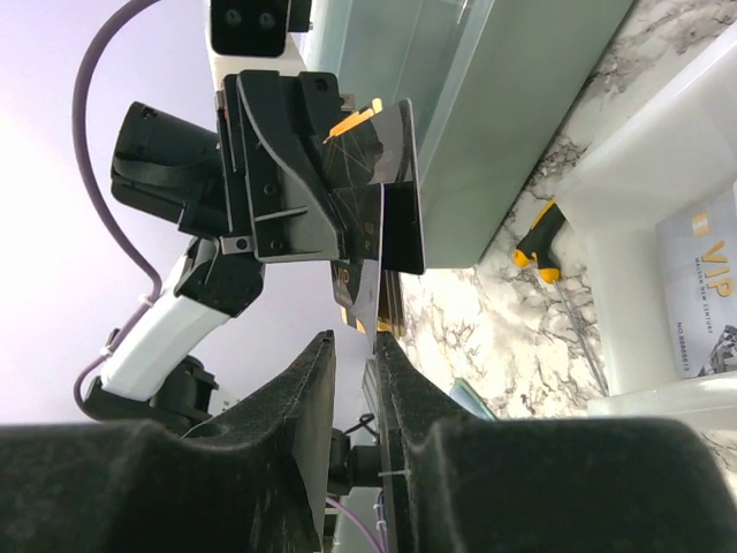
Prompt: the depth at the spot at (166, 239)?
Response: 32.8in.

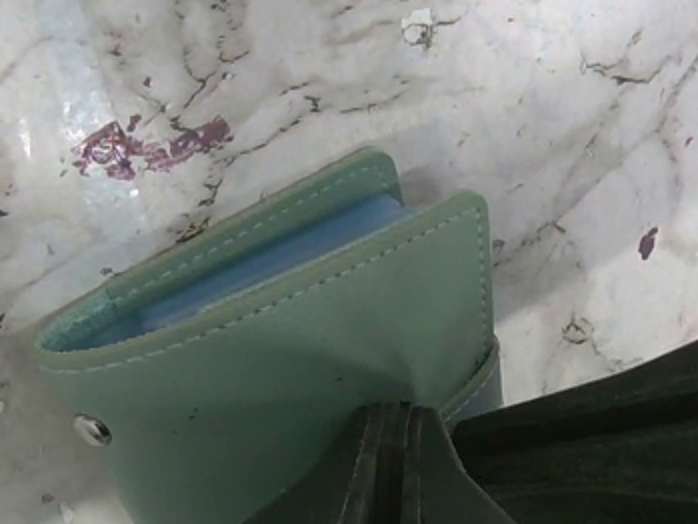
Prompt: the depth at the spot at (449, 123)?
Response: 6.4in.

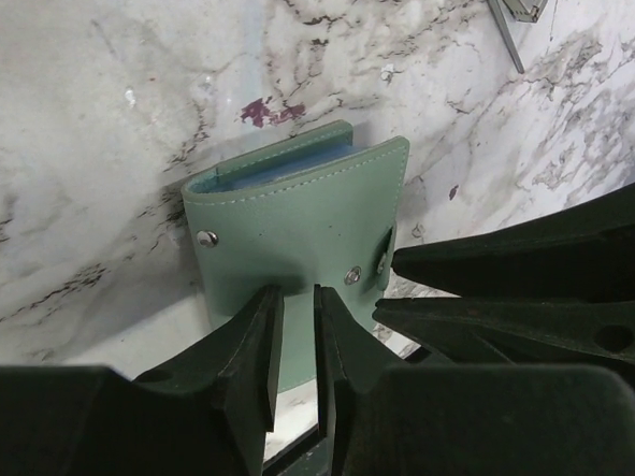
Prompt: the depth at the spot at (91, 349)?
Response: 5.2in.

